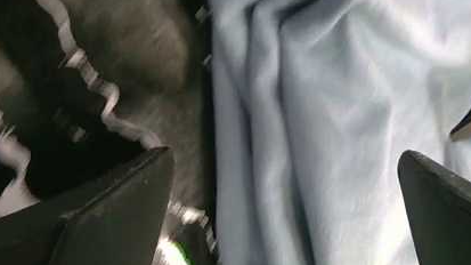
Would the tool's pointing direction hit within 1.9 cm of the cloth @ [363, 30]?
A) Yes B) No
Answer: B)
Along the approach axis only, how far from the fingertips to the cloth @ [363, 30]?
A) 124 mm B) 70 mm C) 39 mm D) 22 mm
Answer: C)
